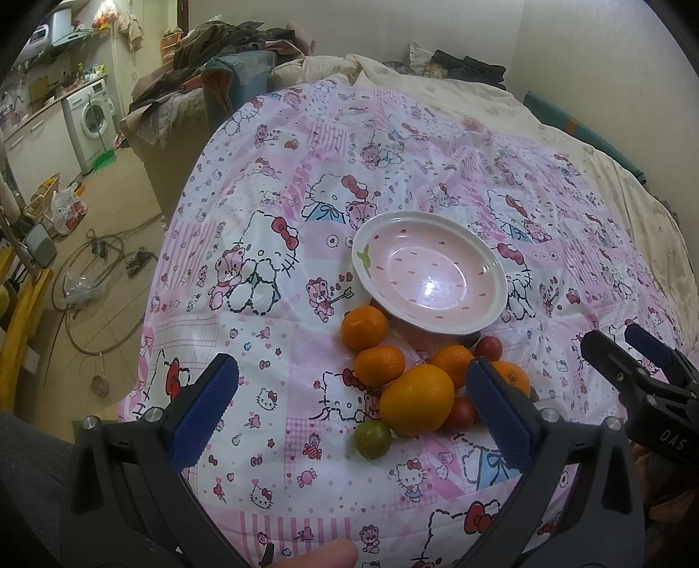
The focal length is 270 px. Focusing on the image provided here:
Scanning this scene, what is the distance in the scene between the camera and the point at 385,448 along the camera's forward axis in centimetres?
17.7

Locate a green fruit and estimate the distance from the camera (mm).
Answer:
(371,439), 178 mm

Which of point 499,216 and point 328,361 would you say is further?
point 499,216

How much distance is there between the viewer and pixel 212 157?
36.3 centimetres

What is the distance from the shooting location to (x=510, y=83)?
3.593 feet

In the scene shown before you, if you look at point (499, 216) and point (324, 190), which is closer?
point (324, 190)

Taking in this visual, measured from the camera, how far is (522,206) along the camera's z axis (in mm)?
442

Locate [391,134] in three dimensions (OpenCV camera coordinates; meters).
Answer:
(0.088, -0.318, 0.523)

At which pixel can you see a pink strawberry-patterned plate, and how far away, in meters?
[430, 280], 0.324 meters

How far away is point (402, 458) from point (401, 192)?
37.1 cm

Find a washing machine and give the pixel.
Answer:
[94,118]

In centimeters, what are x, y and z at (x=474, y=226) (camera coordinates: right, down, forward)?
(19.9, -8.7, 39.6)

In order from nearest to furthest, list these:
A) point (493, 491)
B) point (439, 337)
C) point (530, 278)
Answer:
point (493, 491) < point (439, 337) < point (530, 278)

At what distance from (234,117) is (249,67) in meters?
0.149

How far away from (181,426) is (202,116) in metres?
0.747

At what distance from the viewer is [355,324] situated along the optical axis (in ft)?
0.786

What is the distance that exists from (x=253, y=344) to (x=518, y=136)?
43.42 inches

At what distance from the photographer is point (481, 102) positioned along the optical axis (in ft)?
3.176

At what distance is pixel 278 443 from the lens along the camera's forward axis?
175 millimetres

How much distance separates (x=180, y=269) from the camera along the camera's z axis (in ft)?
0.983
